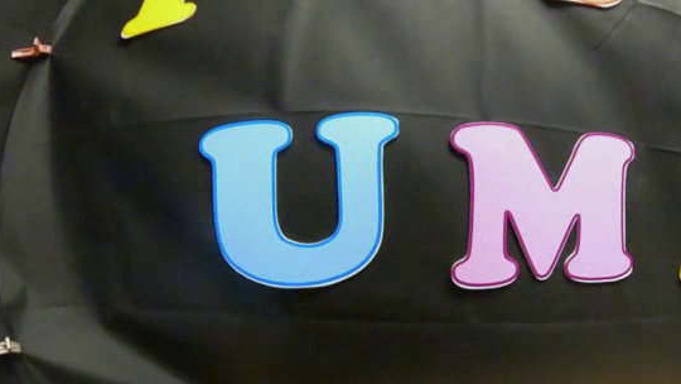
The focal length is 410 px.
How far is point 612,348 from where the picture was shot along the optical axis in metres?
0.64

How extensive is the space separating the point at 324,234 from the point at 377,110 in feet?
0.88

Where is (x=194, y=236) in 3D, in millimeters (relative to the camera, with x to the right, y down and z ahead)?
(-278, 83, 729)

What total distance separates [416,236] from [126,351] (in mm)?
679

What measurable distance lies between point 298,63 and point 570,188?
0.58m

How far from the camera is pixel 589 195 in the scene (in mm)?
673

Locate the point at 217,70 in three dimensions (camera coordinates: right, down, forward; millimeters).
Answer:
(-247, -280, 745)

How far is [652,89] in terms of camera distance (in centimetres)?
68.3

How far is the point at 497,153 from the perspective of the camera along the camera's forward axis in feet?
2.29

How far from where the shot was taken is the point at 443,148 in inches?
28.08

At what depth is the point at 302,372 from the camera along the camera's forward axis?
2.311 ft

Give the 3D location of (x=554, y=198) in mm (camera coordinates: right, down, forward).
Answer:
(394, 0, 679)

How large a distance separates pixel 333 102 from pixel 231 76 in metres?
0.21

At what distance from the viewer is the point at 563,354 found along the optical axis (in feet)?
2.15

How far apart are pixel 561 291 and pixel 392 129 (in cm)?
47.6

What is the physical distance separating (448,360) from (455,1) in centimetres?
81.9

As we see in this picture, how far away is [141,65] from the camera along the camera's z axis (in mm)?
767

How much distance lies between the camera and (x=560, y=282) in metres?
0.67
